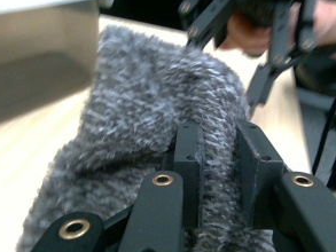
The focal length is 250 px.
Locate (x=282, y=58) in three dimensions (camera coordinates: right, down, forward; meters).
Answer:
(0.075, -0.044, 0.155)

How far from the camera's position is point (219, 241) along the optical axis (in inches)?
3.27

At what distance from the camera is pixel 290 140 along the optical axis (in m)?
0.298

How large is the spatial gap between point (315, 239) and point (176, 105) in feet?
0.210

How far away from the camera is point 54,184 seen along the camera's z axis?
0.090 metres

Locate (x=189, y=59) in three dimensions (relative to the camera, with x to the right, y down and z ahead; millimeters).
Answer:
(8, -25, 93)

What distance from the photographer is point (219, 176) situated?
0.088 meters

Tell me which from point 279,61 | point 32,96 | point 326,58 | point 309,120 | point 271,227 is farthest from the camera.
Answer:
point 309,120

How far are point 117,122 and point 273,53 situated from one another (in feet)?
0.394

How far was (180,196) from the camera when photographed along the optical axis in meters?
0.061

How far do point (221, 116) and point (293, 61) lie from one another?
0.104 m

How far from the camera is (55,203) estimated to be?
90 millimetres

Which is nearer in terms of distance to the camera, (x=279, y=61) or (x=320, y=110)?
(x=279, y=61)

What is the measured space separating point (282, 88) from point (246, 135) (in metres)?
0.340

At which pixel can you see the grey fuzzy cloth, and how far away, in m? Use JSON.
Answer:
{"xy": [147, 111], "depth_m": 0.092}

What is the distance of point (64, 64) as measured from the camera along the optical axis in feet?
0.996

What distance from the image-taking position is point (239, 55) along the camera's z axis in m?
0.453
